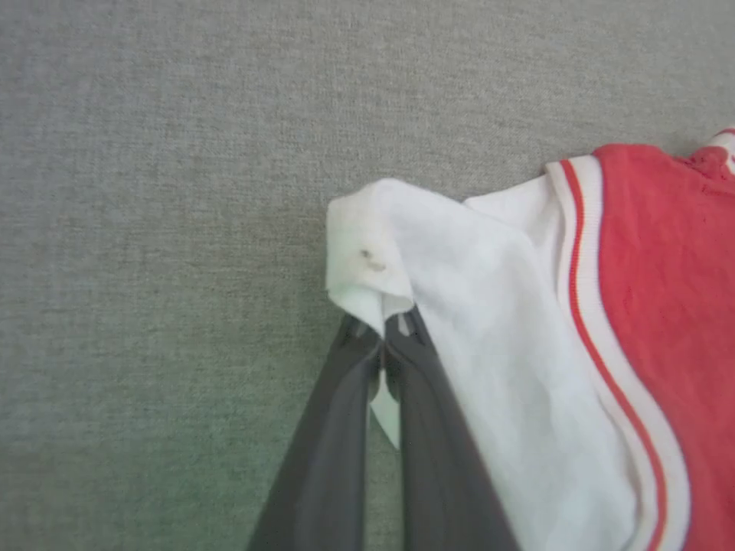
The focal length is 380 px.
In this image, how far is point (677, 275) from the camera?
13.5 cm

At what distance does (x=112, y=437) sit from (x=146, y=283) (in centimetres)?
4.2

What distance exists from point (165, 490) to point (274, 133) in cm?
10.7

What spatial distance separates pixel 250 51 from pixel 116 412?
115 mm

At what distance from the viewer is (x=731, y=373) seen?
131mm

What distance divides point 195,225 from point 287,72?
0.058 meters

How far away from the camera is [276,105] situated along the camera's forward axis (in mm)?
117

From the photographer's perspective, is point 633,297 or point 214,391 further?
point 633,297

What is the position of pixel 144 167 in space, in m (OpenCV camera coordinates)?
(-0.065, -0.032, 0.107)

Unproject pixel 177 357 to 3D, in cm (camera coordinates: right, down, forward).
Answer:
(-5.3, 2.2, 10.3)

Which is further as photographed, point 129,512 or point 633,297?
point 633,297

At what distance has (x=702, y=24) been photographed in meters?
0.163

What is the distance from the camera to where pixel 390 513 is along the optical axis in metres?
0.110

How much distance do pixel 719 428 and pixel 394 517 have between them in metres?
0.117

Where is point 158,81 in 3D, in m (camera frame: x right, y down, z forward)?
(-0.064, -0.060, 0.111)

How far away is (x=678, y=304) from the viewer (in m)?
0.134

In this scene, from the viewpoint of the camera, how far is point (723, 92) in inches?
6.19

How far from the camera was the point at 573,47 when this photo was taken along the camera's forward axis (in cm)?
14.4

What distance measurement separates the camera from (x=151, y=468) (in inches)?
3.94
